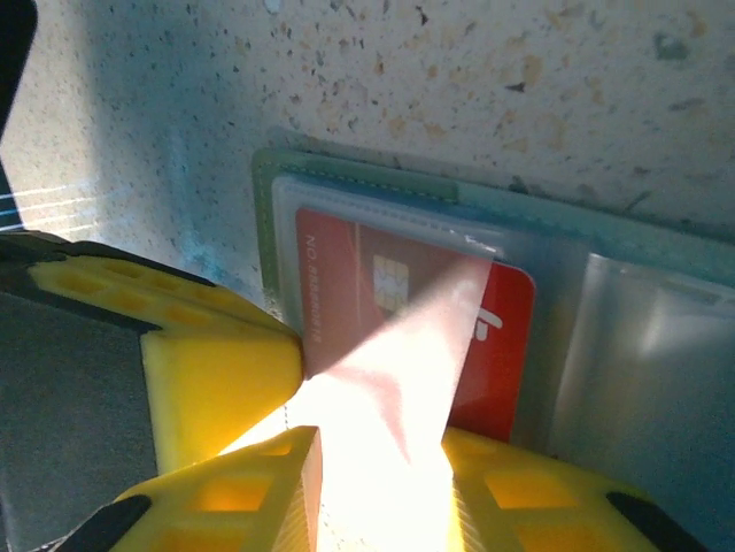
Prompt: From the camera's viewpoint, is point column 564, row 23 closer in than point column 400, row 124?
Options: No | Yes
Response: Yes

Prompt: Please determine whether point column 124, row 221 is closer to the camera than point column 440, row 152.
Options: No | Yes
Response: No

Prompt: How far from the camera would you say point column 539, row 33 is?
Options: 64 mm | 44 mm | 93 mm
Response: 64 mm

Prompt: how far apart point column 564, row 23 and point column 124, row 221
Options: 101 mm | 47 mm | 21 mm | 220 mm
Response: 220 mm

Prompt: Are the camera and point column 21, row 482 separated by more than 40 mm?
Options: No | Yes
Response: Yes

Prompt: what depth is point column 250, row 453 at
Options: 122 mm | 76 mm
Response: 76 mm

